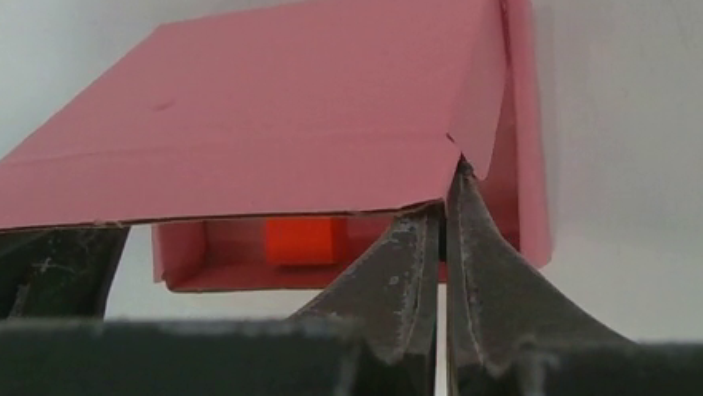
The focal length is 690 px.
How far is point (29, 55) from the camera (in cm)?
27.7
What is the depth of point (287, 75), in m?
0.189
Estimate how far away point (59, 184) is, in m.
0.158
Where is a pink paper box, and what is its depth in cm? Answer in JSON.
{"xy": [306, 107], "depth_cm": 16.8}
